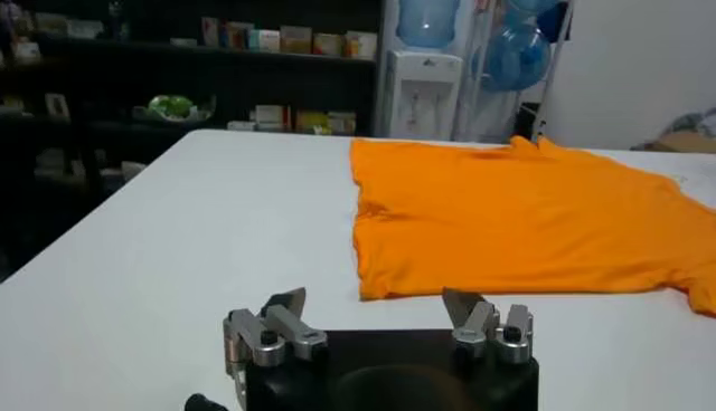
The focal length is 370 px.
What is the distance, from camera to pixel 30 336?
0.276m

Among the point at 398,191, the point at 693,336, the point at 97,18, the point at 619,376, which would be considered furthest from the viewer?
the point at 97,18

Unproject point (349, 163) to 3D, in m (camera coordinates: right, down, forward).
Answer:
(-0.017, -0.073, 0.616)

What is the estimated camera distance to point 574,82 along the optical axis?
78.55 inches

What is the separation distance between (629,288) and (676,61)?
2.309 metres

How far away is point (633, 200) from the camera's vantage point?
0.551 metres

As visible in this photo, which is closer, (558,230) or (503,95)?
(558,230)

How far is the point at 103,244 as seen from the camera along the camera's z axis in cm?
37.9

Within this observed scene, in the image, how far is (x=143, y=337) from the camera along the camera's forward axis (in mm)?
282

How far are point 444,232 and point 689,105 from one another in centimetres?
248.0

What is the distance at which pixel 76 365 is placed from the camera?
25.7cm

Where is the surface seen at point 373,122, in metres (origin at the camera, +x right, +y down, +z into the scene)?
(0.067, -0.435, 1.884)

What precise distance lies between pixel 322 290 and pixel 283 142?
1.361 ft

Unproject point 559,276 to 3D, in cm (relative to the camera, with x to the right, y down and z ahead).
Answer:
(20.6, 7.1, 37.6)

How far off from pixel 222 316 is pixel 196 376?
0.188 feet

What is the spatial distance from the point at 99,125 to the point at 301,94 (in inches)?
38.45

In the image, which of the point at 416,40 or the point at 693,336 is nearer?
the point at 693,336

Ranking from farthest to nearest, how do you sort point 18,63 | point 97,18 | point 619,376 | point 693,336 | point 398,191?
point 97,18 > point 18,63 > point 398,191 > point 693,336 > point 619,376

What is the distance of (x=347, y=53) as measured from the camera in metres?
1.739

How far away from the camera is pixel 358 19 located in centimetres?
184.0

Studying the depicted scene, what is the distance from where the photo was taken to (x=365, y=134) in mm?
1927

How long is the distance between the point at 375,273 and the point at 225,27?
1.809 meters

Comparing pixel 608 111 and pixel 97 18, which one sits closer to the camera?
pixel 97 18
